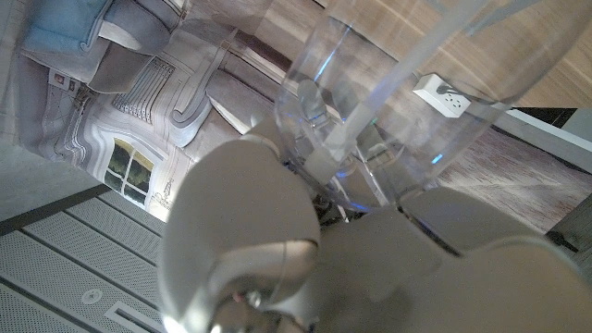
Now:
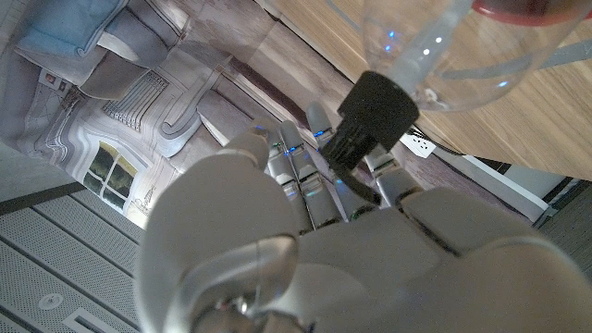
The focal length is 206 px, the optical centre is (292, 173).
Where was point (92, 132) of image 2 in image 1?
[106, 129]
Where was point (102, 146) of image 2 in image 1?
[117, 143]
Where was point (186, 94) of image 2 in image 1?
[193, 78]
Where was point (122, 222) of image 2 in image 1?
[146, 218]
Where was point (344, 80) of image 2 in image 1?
[363, 41]
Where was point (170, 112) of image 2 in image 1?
[179, 98]
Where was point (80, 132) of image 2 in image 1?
[95, 130]
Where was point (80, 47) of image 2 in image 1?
[82, 41]
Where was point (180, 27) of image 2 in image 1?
[180, 5]
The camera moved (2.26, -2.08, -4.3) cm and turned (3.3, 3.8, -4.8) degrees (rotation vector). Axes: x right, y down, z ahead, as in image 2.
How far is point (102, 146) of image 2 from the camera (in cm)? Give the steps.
In image 1: (117, 143)
Lens distortion: small
Corrected for the turn = (117, 143) rotated by (-3.3, -3.8, 4.8) degrees = (97, 138)
Disparity in y = 138 − 146 = -8 px, too small to triangulate
Depth by eye ≈ 71.3 cm
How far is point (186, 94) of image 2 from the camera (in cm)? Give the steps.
In image 1: (193, 78)
Lens distortion: small, but non-square pixels can throw off triangulation
Depth by eye ≈ 63.0 cm
